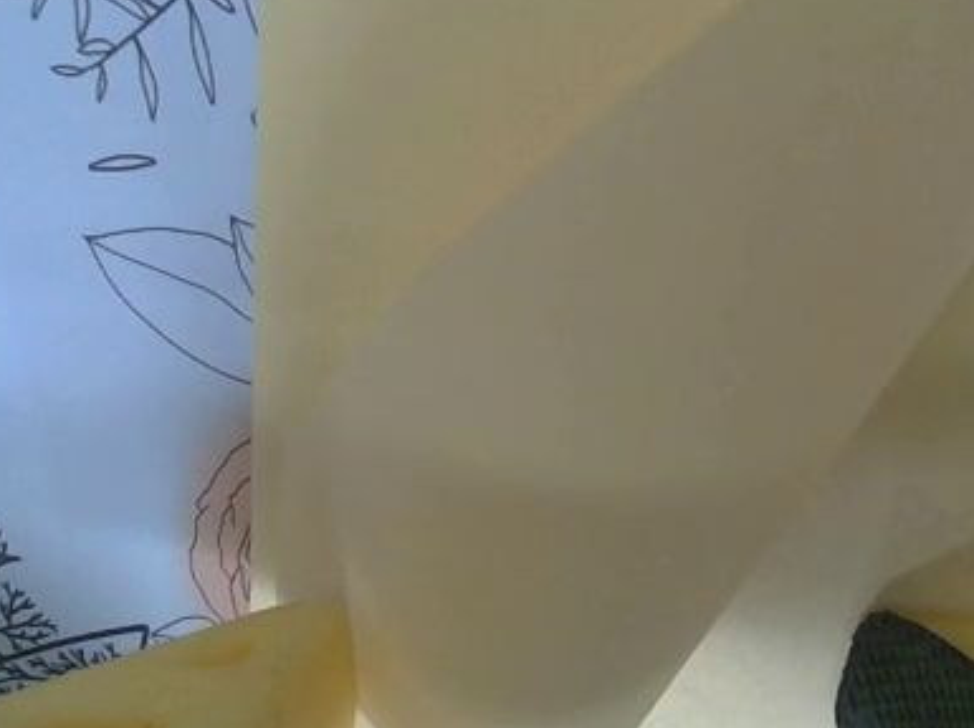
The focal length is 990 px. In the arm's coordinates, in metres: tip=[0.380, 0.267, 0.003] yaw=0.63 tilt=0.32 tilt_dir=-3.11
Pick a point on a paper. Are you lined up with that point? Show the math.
Paper: at (555, 390)
Where the gripper would land: (634, 640)
Offset right in the image ≈ -0.006 m
Offset up in the image ≈ 0.026 m
Image right, in the arm's axes = (cos(yaw), sin(yaw)) = (cos(0.63), sin(0.63)) = (0.808, 0.589)
Image up, in the arm's axes = (-sin(yaw), cos(yaw)) = (-0.589, 0.808)
Move = offset right · image right + offset up · image up = -0.006 · (0.808, 0.589) + 0.026 · (-0.589, 0.808) = (-0.020, 0.017) m
Target = tip + move = (0.380, 0.267) + (-0.020, 0.017) = (0.360, 0.284) m
Length of the move = √((-0.020)² + 0.017²) = 0.026 m
Lined up (within 0.02 m)? 0.026 ≥ 0.02, so no
